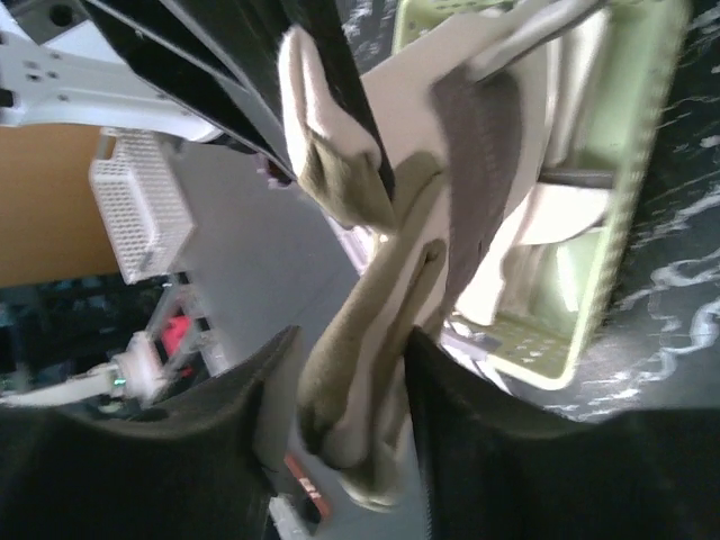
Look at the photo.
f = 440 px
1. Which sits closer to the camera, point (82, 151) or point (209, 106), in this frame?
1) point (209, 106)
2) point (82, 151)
1
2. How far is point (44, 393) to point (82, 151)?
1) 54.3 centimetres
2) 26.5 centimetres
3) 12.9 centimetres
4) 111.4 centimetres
1
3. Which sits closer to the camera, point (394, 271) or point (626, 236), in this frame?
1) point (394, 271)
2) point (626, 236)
1
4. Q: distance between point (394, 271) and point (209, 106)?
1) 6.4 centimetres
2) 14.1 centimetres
1
